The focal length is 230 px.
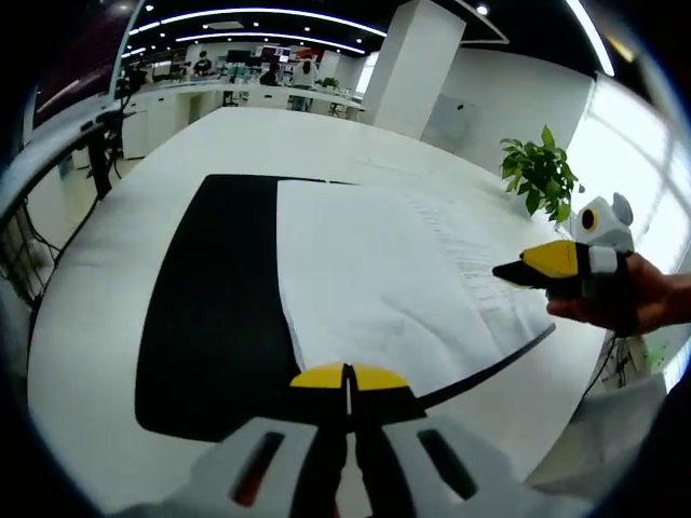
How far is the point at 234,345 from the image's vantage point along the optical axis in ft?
0.425

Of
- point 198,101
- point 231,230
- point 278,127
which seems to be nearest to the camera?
point 231,230

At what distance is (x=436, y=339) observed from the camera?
168mm

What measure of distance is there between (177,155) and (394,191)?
1.325 ft

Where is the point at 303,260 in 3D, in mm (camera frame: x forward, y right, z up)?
(201, -40, -2)

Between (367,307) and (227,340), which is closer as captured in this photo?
(227,340)

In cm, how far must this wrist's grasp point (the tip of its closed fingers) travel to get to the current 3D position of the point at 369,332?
4.8

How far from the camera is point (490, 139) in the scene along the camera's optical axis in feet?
7.058

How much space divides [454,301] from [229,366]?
20.1 centimetres

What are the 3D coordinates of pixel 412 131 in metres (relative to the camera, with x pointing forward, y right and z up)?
(2.640, 0.876, 1.726)

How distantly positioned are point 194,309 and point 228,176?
0.722 ft

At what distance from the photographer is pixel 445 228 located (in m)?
0.313

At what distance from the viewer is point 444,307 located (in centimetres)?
19.6

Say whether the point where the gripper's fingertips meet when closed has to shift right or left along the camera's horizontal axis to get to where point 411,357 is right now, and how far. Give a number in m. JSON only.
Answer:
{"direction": "right", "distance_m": 0.044}

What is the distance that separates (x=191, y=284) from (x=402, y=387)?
0.166m

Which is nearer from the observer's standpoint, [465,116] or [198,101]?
[198,101]

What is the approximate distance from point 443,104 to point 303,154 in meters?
3.499

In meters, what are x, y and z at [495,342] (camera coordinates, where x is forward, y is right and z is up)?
(0.176, 0.142, -0.081)

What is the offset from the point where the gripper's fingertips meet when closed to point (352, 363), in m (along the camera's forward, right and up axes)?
(0.026, -0.001, -0.011)

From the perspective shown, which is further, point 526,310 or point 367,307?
point 526,310

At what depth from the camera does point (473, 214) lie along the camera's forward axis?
43.6 centimetres

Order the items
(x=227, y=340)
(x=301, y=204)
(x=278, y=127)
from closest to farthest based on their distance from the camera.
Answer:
(x=227, y=340)
(x=301, y=204)
(x=278, y=127)

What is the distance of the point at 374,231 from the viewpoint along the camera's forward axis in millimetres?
260

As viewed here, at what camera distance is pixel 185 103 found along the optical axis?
151.5 centimetres

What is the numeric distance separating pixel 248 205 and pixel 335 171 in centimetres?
18.8

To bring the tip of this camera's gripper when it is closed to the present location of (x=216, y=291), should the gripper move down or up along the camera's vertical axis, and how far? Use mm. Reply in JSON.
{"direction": "up", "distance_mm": 33}

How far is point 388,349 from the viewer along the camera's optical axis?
0.155 m
